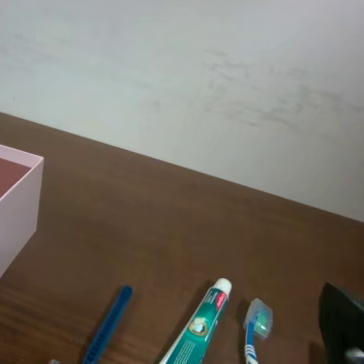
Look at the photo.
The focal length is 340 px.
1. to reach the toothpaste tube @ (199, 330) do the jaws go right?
Yes
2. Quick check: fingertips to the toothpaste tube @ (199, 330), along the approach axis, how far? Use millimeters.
140 millimeters
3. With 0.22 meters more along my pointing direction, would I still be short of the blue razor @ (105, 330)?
No
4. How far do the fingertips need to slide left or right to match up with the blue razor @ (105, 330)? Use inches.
1 inch to the left
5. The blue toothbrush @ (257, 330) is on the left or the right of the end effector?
Right
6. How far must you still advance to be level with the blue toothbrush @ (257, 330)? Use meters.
0.16 meters
